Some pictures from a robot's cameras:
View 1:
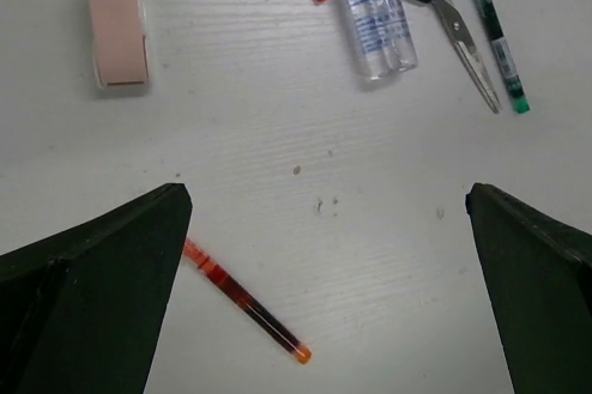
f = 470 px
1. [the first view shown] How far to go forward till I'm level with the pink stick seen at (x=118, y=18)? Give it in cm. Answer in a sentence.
The forward offset of the pink stick seen at (x=118, y=18) from the gripper's fingertips along the gripper's pointing direction is 10.8 centimetres.
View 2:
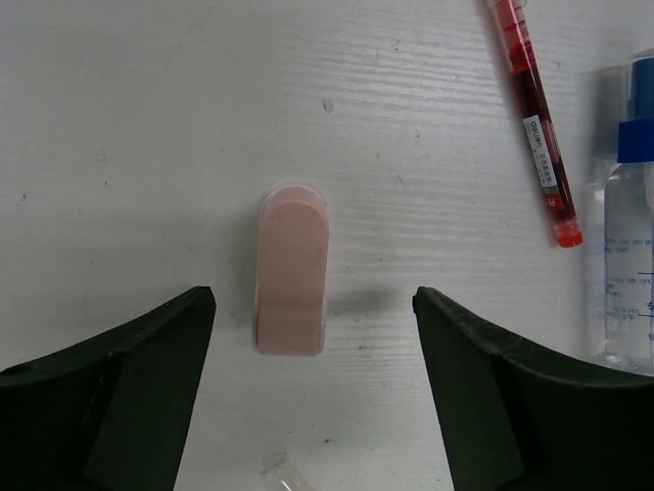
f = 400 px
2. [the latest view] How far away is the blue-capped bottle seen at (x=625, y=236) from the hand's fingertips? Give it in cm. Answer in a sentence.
From the end effector fingertips to the blue-capped bottle seen at (x=625, y=236) it is 12.7 centimetres.
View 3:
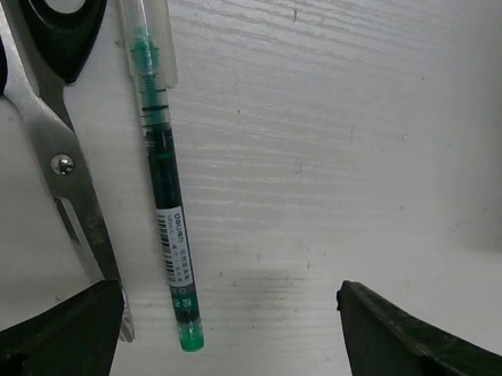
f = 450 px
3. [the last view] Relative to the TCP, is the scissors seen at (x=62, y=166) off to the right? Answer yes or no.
no
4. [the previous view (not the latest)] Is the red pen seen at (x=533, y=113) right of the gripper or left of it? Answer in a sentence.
The red pen seen at (x=533, y=113) is positioned to the gripper's right.
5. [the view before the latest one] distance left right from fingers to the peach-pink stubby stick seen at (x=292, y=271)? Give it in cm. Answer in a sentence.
The lateral offset of the peach-pink stubby stick seen at (x=292, y=271) from the gripper fingertips is 0.6 centimetres to the left.
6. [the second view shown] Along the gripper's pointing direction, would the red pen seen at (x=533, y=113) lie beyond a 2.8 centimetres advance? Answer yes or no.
yes
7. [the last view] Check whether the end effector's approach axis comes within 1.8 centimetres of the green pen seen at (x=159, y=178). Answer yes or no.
no
